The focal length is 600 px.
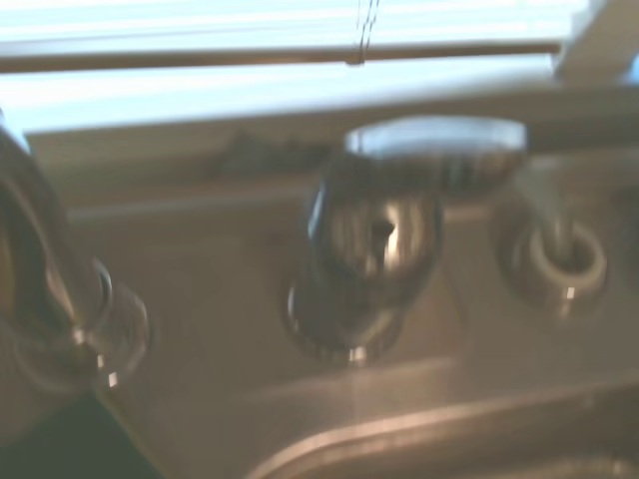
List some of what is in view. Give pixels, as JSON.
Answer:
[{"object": "short chrome knob-like sprayer cap", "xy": [556, 262]}]

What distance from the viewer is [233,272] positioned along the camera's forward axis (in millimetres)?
423

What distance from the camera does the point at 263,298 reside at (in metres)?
0.418

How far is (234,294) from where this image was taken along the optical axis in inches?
16.42

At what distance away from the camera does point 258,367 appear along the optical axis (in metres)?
0.400
